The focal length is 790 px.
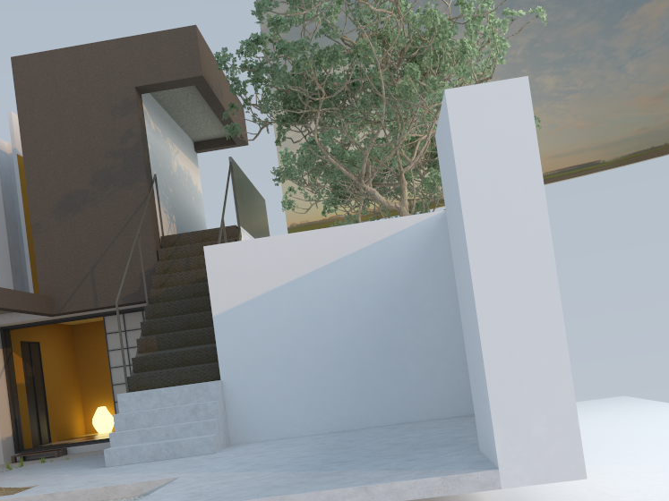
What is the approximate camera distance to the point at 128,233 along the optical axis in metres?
11.2

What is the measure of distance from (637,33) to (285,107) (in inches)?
512

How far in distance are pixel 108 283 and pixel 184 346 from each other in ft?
7.43

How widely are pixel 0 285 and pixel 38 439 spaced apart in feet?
8.39

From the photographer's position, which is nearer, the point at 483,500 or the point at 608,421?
the point at 483,500

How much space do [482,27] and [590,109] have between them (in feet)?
36.8

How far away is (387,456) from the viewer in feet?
18.8

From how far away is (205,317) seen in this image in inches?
383

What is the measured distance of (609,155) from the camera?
20.7 m

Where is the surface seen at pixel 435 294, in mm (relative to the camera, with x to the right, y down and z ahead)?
(1103, 486, 8643)

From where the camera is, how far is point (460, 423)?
7571 millimetres

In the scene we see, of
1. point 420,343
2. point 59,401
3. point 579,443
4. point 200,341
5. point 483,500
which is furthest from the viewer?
point 59,401

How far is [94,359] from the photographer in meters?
14.5

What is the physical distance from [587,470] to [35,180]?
8.32m

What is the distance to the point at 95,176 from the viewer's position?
1133 centimetres

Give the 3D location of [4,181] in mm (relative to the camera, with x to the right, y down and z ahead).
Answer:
(-6107, -1277, 14767)

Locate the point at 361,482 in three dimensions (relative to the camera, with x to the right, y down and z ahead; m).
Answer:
(0.16, 1.40, 4.65)

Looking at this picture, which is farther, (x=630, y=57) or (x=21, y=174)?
(x=630, y=57)

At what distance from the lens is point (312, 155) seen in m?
12.2

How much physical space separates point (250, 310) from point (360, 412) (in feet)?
5.46

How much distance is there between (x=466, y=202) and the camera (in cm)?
470

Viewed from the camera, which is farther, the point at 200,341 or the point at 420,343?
the point at 200,341

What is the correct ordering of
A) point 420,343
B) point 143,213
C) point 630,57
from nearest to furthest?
point 420,343, point 143,213, point 630,57
